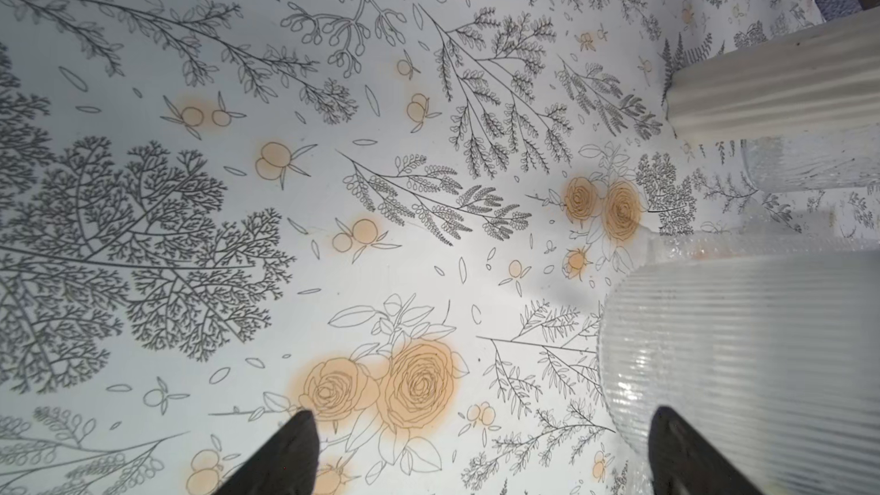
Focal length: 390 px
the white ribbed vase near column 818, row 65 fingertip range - 25.8 centimeters
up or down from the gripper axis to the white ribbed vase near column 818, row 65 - up
